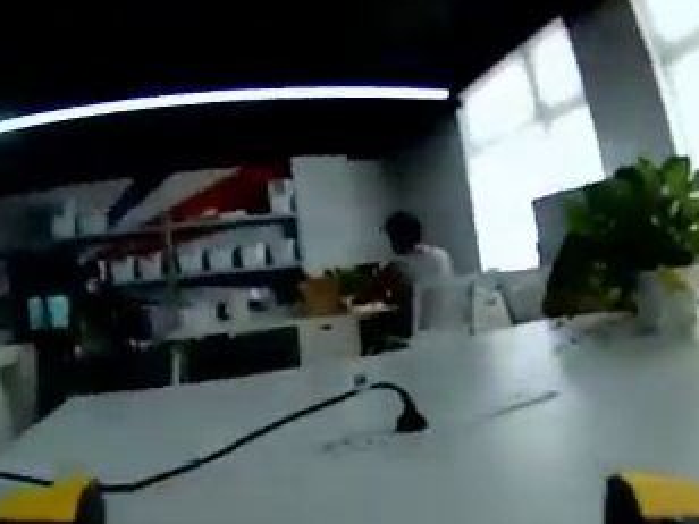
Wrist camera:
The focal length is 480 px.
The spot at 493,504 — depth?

303 millimeters.

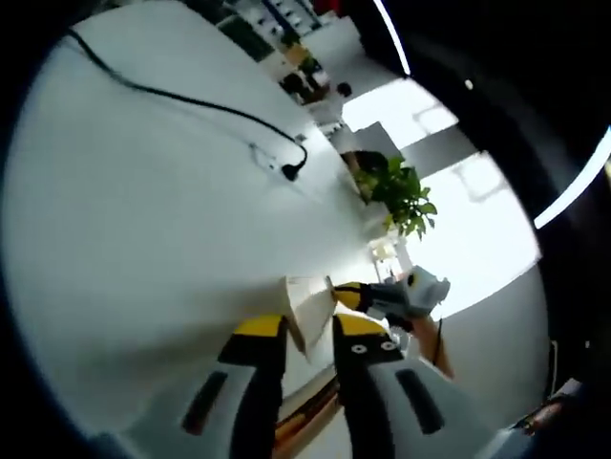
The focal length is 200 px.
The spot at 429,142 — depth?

2397 millimeters.

